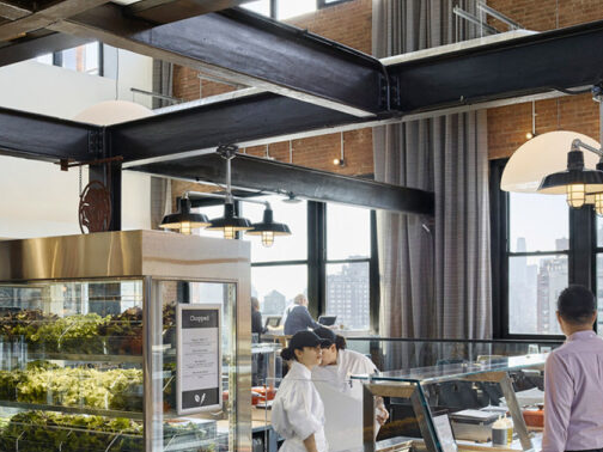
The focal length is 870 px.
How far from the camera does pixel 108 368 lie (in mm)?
3601

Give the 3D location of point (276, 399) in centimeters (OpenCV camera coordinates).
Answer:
(-13, 94, 463)

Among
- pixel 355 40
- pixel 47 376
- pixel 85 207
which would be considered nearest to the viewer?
pixel 47 376

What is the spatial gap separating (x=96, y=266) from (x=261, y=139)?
2.66 metres

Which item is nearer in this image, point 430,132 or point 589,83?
point 589,83

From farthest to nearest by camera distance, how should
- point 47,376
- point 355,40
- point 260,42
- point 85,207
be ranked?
1. point 355,40
2. point 85,207
3. point 260,42
4. point 47,376

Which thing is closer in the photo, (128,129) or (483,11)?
(128,129)

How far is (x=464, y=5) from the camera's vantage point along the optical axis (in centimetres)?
1152

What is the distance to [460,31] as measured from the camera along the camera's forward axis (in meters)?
11.5

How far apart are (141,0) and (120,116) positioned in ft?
9.13

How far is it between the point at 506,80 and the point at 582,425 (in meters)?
2.00

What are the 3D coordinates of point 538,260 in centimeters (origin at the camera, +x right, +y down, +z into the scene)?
(292, 46, 1117)

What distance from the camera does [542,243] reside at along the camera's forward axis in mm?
11174

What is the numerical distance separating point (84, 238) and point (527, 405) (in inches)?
115

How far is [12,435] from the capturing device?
154 inches

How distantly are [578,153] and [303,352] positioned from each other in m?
1.98

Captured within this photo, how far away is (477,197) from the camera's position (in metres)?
11.3

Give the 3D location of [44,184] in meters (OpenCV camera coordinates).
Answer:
(-3.80, -0.61, 12.67)

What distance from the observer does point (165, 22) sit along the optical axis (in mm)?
4073

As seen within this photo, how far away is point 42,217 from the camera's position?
1269 cm

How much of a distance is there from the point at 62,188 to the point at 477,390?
9.73 meters

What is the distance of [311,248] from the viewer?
1327 cm
